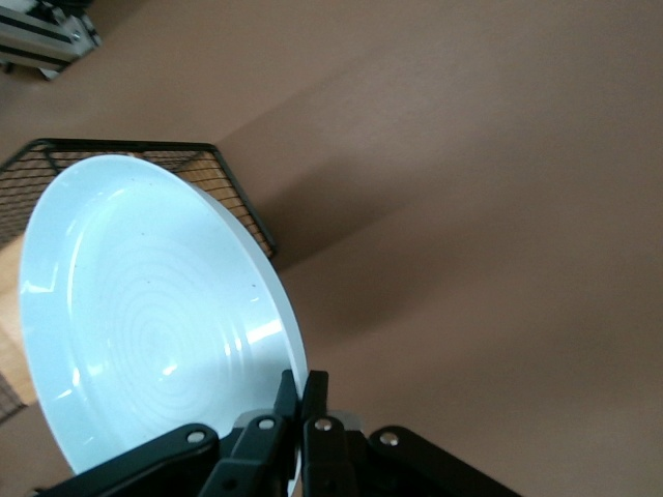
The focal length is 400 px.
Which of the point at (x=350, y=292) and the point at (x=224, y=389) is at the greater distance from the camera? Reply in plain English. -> Seen from the camera, of the point at (x=350, y=292) and the point at (x=224, y=389) the further one is the point at (x=350, y=292).
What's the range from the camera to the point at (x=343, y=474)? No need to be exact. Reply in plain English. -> The point at (x=343, y=474) has a depth from the camera of 9 cm.
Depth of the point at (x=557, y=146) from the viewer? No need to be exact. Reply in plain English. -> Along the camera's viewing axis, the point at (x=557, y=146) is 43 cm out.
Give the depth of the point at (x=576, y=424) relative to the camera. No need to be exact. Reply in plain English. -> The range from the camera to the point at (x=576, y=424) is 50 cm.
